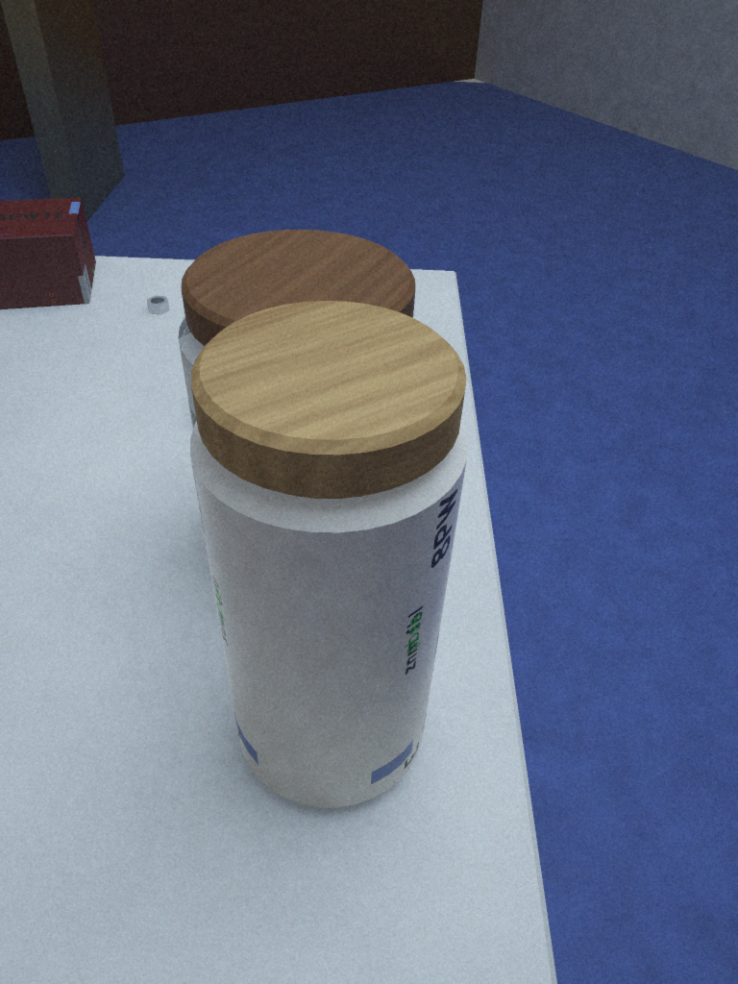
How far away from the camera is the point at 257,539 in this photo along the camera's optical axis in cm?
15.0

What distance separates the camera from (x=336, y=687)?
0.595ft

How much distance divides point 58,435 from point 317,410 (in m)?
0.274

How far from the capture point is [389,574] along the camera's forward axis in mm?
158

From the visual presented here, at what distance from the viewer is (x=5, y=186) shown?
275.0cm

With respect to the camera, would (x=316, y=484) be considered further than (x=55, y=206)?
No

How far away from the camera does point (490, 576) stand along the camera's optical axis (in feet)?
1.012

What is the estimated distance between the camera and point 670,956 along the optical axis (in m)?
0.894

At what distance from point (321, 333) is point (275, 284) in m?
0.078

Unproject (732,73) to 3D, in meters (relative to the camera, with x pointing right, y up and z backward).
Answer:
(1.544, 1.777, -3.058)

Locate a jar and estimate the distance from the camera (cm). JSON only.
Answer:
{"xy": [329, 534], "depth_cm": 14.5}

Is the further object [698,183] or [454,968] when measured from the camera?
[698,183]

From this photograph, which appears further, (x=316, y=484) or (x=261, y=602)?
(x=261, y=602)

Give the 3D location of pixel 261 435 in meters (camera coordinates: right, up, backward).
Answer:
(-0.020, 0.011, -0.136)

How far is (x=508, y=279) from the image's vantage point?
2.297 metres

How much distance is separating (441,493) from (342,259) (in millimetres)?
126

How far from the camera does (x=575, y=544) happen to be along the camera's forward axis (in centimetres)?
142.3

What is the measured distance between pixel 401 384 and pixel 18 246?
1.277 ft
